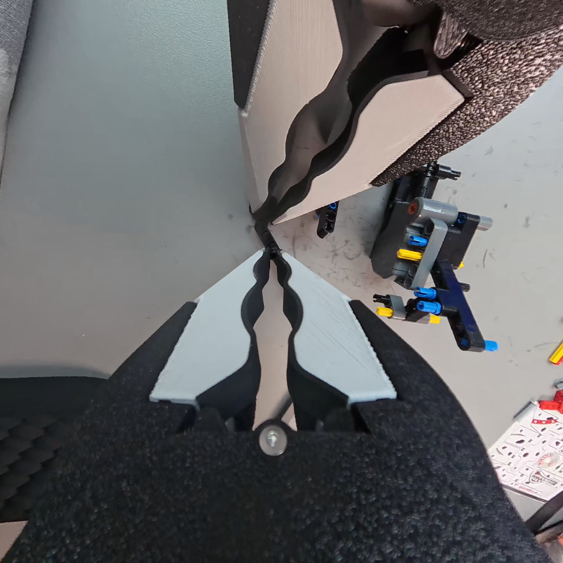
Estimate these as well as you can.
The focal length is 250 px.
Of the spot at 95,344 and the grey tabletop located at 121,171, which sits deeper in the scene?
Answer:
the spot at 95,344
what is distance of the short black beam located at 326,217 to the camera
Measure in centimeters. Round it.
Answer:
14 cm
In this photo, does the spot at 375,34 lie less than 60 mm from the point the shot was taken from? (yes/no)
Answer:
no
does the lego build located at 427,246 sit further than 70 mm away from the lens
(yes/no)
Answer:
yes
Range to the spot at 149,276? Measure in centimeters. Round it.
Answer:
16 cm
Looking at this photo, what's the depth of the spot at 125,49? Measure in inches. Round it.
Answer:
5 in
